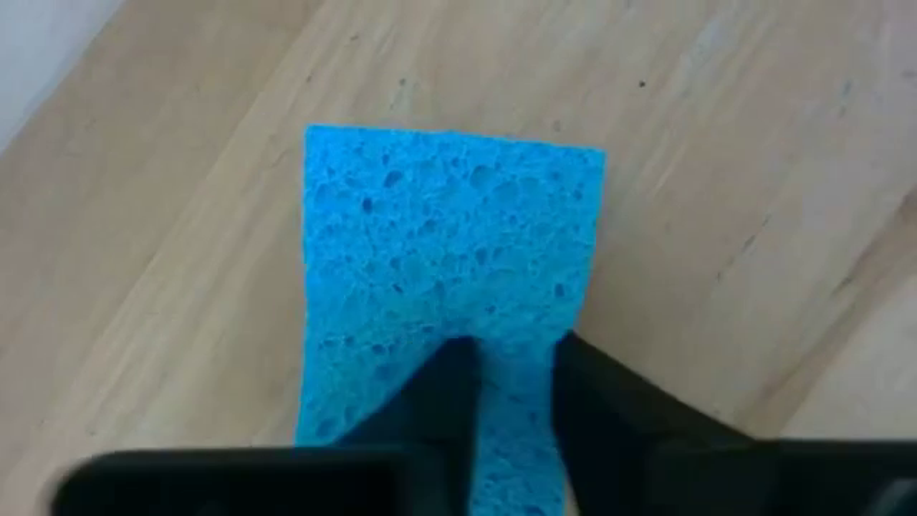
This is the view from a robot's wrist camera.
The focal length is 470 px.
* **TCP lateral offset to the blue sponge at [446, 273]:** Left 1.3 cm
